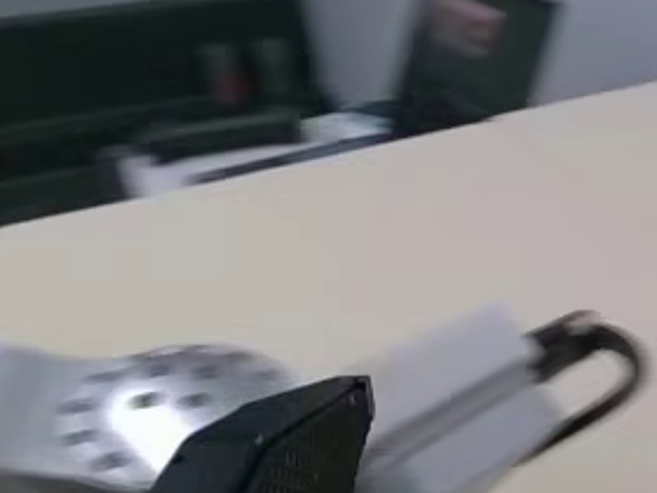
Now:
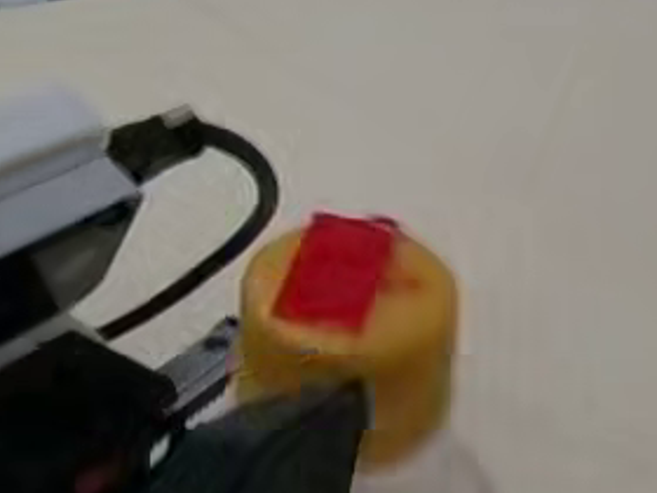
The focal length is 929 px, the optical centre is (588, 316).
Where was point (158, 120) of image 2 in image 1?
[560, 327]
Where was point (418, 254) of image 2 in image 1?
moved
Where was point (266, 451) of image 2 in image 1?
on the gripper
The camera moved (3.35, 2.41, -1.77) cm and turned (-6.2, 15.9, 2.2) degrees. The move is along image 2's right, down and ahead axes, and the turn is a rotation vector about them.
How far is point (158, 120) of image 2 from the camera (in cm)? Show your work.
Match in image 1: (560, 327)
Lens distortion: small
Without the rotation = (560, 327) rotated by (6.2, -15.9, -2.2) degrees = (290, 230)
Parallax in x = 290 - 158 = 132 px
Pixels from centre = 290 - 588 = -298 px
Depth = (focal length * move right - pixels from centre * move ahead) / parallax = (929 * 3.35 - (-298) * (-1.77)) / 132 = (3112.15 - 527.46) / 132 = 2584.69 / 132 = 19.6 cm
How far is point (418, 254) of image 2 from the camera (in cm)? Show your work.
Match in image 1: it moved, so can't triangulate
Estimated depth ~ 12.2 cm
